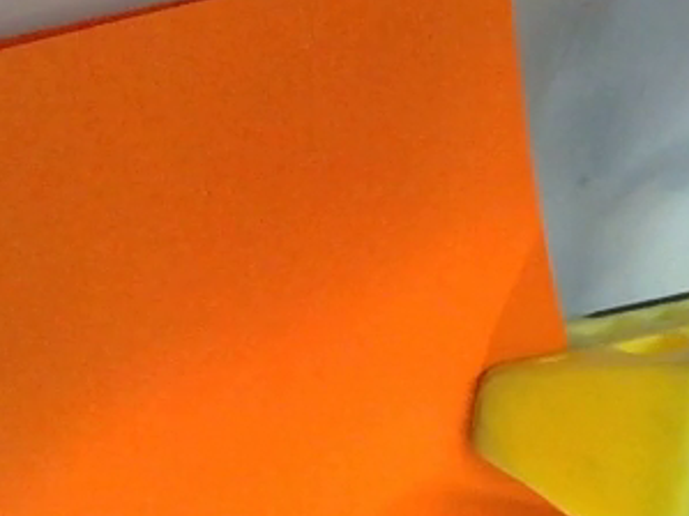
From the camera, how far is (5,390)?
0.334ft

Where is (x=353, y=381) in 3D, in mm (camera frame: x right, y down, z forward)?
(1, 19, 136)

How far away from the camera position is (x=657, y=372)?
134 mm

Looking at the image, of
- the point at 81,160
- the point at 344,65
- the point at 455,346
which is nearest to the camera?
the point at 81,160

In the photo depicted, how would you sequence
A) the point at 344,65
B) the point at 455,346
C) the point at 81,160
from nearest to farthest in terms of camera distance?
1. the point at 81,160
2. the point at 344,65
3. the point at 455,346

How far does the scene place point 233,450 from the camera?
125mm

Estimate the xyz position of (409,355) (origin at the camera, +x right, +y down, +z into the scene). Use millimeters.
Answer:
(10, 15, 142)

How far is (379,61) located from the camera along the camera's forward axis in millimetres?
130

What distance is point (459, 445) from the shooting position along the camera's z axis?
5.92 inches

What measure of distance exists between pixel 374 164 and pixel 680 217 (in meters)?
0.175

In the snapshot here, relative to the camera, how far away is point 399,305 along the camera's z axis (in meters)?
0.139

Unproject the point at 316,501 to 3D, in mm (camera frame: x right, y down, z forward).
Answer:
(-4, 37, 136)

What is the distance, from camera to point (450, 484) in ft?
0.493

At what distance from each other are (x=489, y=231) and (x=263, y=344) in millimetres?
44

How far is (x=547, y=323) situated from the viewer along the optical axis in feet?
0.516

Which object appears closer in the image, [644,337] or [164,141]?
[164,141]

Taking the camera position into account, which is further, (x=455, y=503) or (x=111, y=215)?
(x=455, y=503)

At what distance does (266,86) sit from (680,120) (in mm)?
177

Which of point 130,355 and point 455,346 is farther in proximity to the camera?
point 455,346

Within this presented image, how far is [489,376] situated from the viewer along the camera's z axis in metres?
0.150

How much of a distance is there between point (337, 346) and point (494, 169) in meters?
0.039

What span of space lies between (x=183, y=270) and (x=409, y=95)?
44 mm

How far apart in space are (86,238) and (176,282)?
0.045ft
